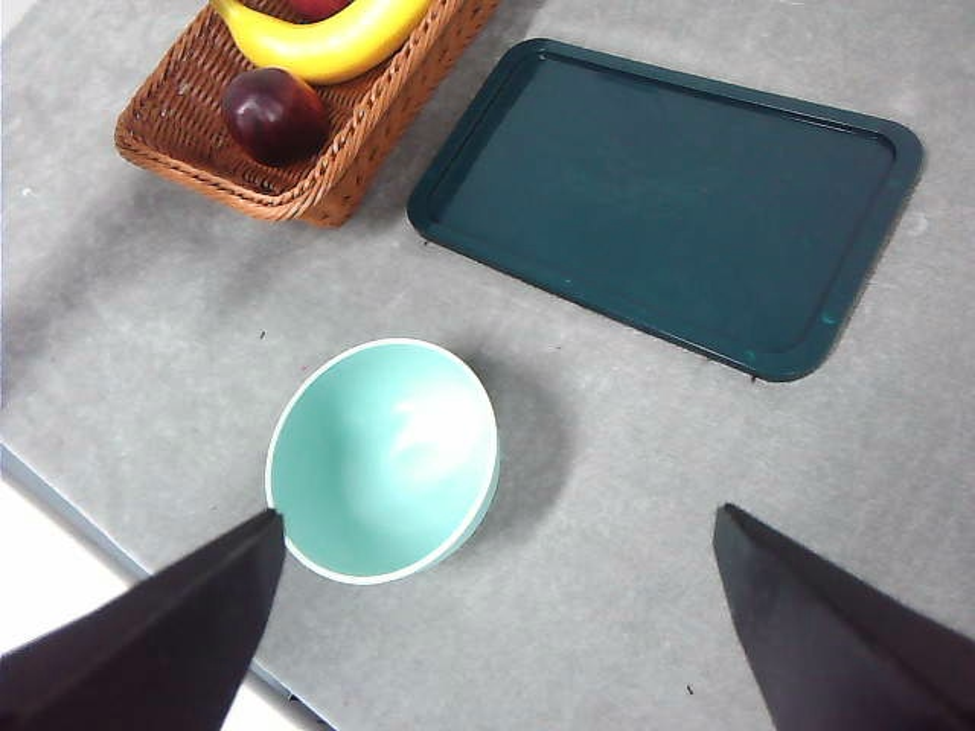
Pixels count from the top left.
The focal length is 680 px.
Distance between end-effector fingertips and the teal bowl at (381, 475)? (in centimeters) Just the number.
27.4
My fingers vs the dark teal tray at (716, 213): how far apart, left to right? (in centimeters)
right 12.1
Quick check: fingertips to the dark teal tray, along the approach axis, how far? (in centimeters) Just the number.
28.7
